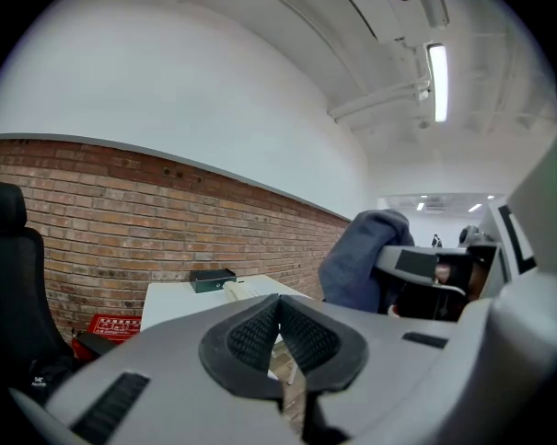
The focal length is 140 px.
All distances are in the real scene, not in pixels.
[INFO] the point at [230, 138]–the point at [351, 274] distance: 91.3 cm
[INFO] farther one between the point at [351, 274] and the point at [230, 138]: the point at [230, 138]
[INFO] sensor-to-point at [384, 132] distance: 200.4 cm
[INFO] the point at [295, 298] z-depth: 9.6 cm
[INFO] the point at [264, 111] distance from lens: 90.3 cm
